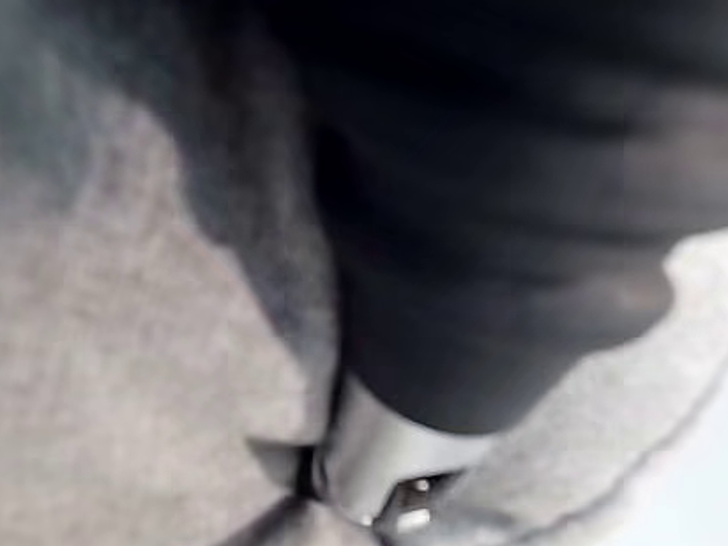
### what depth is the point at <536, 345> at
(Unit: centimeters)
About 6.5 cm.

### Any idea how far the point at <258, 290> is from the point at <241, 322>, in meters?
About 0.005 m apart.

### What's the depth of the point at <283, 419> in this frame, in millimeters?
77 mm from the camera.

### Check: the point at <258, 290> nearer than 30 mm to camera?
no

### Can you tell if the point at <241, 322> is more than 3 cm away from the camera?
yes

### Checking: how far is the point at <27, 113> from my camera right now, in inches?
Somewhere near 2.2 in.

